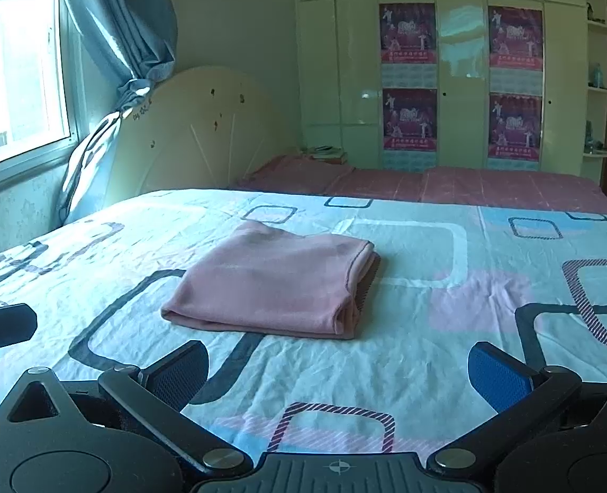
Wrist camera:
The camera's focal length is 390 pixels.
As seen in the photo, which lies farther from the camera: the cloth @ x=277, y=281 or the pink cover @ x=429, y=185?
The pink cover
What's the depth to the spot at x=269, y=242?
651 mm
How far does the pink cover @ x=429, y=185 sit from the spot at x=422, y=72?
1119 mm
